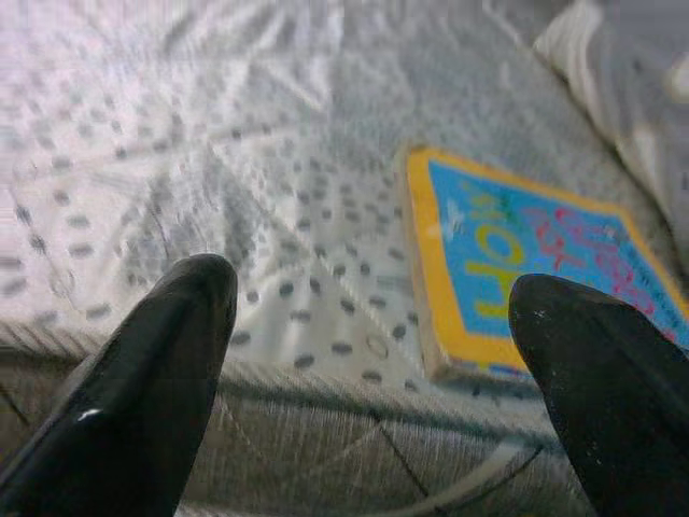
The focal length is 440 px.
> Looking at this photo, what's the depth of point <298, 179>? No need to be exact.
I'd estimate 25 centimeters.
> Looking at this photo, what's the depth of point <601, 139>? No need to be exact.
I'd estimate 46 centimeters.
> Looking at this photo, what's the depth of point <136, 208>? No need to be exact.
I'd estimate 20 centimeters.
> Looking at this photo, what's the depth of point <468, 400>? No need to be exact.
I'd estimate 18 centimeters.
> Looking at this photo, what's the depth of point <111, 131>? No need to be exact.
I'd estimate 23 centimeters.
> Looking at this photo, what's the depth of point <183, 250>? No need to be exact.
I'd estimate 19 centimeters.
